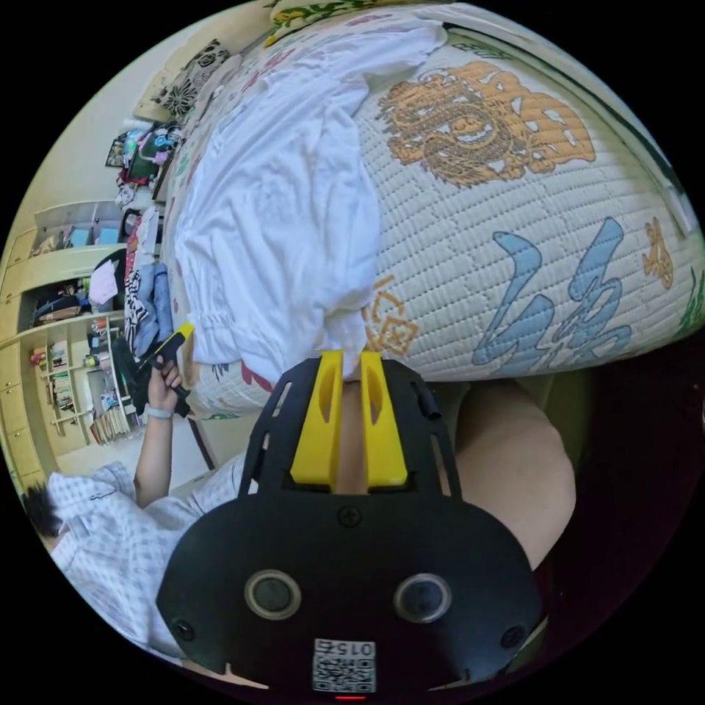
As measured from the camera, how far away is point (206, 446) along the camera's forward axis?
85.47 inches

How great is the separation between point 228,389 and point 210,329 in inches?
4.25

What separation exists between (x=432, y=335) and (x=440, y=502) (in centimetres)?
10.3

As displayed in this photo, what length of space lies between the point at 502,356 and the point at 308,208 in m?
0.192

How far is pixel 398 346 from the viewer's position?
0.470ft

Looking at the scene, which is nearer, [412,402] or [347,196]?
[412,402]

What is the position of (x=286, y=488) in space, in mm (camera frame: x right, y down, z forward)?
(-20, 42, 56)

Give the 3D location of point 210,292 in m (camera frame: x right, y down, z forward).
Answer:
(-0.231, -0.105, 0.285)

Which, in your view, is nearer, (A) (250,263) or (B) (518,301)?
(B) (518,301)

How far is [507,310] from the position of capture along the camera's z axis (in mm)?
99

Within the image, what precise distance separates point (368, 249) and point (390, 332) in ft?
0.196

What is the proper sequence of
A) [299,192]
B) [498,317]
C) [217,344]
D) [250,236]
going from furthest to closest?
[217,344] > [250,236] > [299,192] > [498,317]

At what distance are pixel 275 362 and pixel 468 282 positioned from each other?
0.633 ft

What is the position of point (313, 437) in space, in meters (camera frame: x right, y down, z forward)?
(-0.013, 0.029, 0.071)

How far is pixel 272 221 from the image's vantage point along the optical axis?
177 mm

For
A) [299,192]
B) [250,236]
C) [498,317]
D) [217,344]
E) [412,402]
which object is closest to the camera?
[412,402]

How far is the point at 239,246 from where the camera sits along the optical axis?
0.217 m

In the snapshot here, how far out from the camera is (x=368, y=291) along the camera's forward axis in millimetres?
138

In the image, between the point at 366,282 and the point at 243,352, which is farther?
the point at 243,352

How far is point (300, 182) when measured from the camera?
0.150 meters

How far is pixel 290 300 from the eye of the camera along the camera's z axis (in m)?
0.177

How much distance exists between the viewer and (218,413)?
0.501 metres
